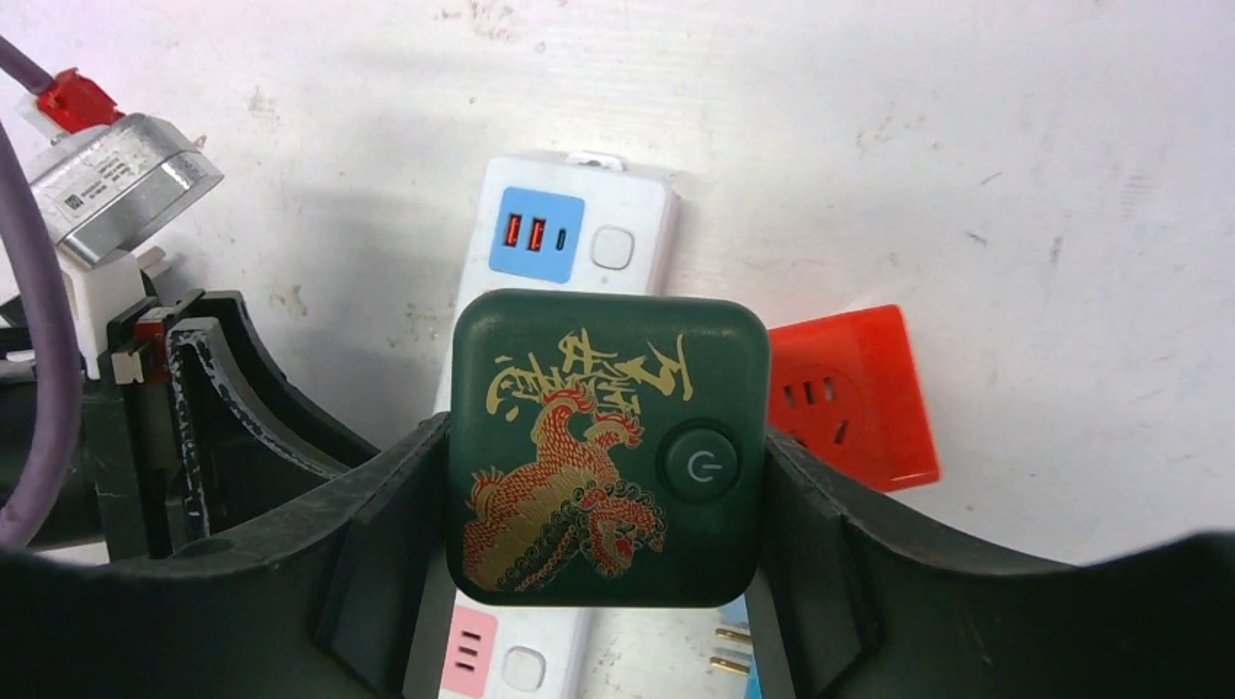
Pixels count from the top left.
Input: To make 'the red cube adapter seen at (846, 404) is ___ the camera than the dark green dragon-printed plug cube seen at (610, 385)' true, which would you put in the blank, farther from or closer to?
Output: Farther from.
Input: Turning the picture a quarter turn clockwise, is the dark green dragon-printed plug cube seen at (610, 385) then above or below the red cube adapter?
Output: Above.
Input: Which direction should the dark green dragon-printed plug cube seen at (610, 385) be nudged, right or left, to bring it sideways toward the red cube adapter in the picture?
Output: Right.
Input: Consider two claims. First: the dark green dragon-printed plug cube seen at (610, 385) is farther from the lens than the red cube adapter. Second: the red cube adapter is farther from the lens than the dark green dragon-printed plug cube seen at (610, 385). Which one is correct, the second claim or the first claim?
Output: The second claim.
